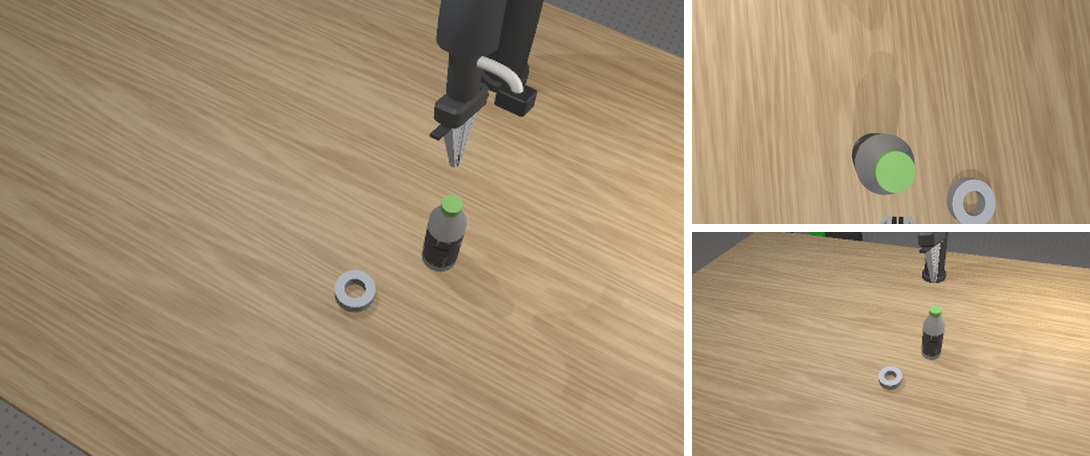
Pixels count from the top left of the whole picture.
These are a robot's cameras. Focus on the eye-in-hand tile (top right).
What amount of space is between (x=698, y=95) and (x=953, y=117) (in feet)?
1.066

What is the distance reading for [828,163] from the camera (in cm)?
34.0

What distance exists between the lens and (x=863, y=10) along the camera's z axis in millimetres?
362

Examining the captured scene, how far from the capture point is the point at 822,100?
34.4 cm

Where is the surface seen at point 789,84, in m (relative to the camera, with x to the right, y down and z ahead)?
(-0.130, -0.035, 0.338)

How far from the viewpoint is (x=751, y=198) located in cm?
32.2

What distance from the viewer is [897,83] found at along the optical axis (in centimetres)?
36.3

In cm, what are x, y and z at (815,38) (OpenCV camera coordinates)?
(-10.0, -9.7, 34.8)

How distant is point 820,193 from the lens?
336 millimetres

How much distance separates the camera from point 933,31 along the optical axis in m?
0.378

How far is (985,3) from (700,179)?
44.7cm

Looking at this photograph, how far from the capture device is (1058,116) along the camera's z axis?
15.95 inches

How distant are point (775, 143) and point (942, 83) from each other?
234 millimetres

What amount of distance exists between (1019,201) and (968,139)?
4.62 inches

